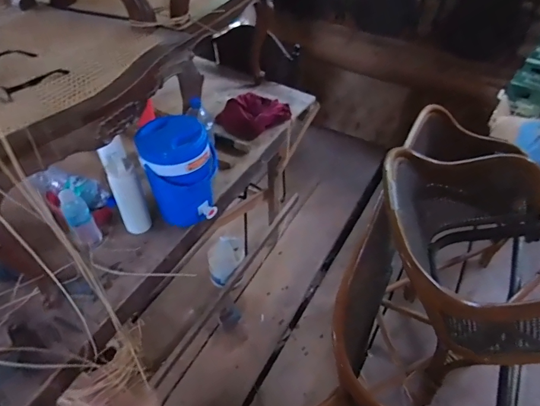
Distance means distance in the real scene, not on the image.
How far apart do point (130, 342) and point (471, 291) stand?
1.458m

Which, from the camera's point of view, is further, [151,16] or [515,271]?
[515,271]

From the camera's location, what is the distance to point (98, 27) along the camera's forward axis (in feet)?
3.146

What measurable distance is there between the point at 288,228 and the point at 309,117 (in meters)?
0.582

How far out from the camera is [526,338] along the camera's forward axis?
88.6 cm

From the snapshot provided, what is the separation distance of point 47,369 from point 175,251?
380 mm

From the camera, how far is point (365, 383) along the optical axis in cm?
146.3

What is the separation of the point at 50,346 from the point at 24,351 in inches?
1.93

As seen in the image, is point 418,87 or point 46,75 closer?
point 46,75

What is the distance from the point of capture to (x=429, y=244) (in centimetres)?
127.4

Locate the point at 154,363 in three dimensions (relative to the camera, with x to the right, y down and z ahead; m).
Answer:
(-0.420, 0.587, 1.429)

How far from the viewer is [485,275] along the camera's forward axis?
1.664 metres

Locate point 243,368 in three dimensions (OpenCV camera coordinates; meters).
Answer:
(-0.096, 0.599, 1.396)

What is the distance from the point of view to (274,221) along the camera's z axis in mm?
1754

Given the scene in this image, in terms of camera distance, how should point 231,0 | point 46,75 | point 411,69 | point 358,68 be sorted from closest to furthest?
point 46,75, point 231,0, point 411,69, point 358,68

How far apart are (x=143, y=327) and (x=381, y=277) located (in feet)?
2.945

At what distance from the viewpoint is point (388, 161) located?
3.437 feet

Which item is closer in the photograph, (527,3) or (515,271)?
(515,271)

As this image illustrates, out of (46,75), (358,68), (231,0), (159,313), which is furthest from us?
(358,68)

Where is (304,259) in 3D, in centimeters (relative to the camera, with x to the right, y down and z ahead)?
(16.1, 26.0, 177.1)

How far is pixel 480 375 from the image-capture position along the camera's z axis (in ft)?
4.396

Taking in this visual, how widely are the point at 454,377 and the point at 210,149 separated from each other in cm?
116.9

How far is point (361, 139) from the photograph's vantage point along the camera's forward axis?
2.288 m
